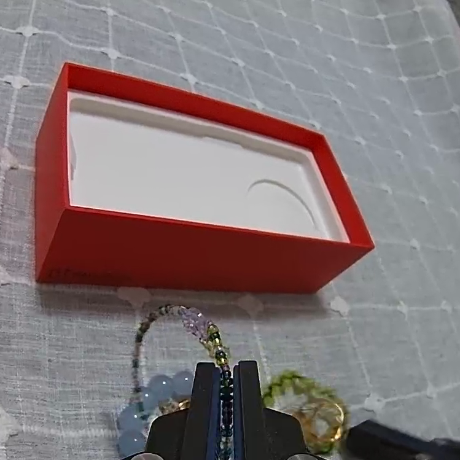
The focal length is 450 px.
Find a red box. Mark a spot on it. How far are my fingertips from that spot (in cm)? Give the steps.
Where the fingertips would meet: pixel (232, 367), depth: about 13.1 cm
Red box: pixel (197, 256), depth: about 21.6 cm
Forward = object depth - fingertip depth = 21.6 - 13.1 = 8.5 cm
Right of the fingertips: about -1.7 cm
Down from the fingertips: about -3.2 cm
Straight-line distance = sqrt(forward^2 + right^2 + down^2) = sqrt(8.5^2 + (-1.7)^2 + (-3.2)^2) = 9.2 cm
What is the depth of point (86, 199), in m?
0.192
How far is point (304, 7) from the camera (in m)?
0.655
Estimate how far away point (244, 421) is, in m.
0.096
